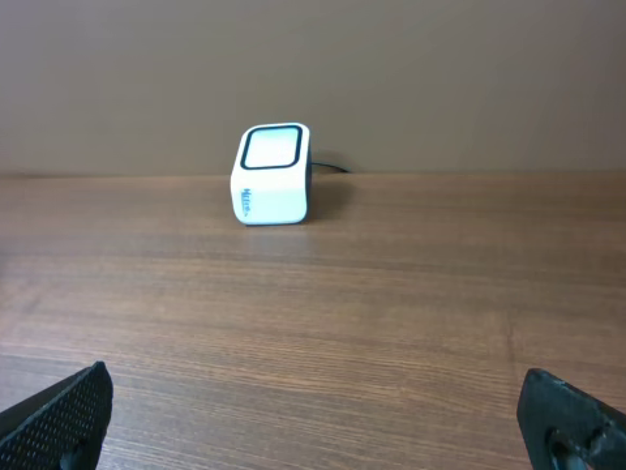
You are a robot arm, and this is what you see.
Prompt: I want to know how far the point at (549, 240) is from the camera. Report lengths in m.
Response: It's roughly 0.423m from the lens.

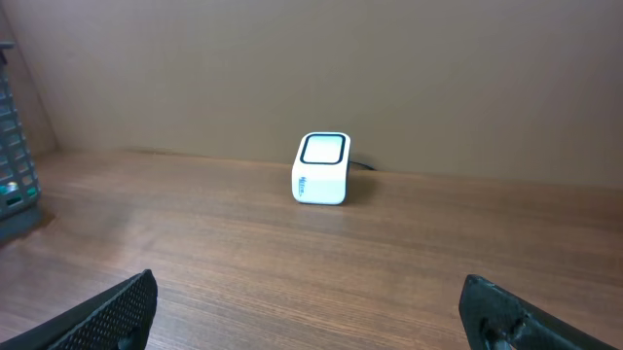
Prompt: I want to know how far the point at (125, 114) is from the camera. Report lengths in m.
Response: It's roughly 0.803m from the lens.

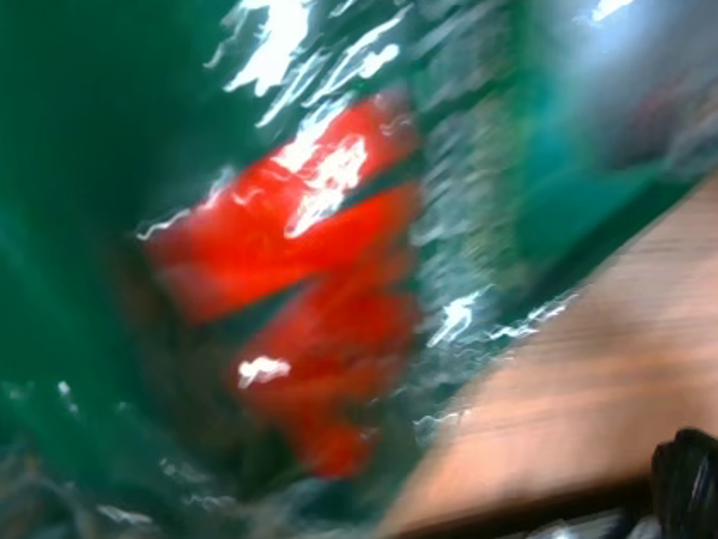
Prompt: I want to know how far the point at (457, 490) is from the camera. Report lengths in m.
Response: It's roughly 0.288m from the lens.

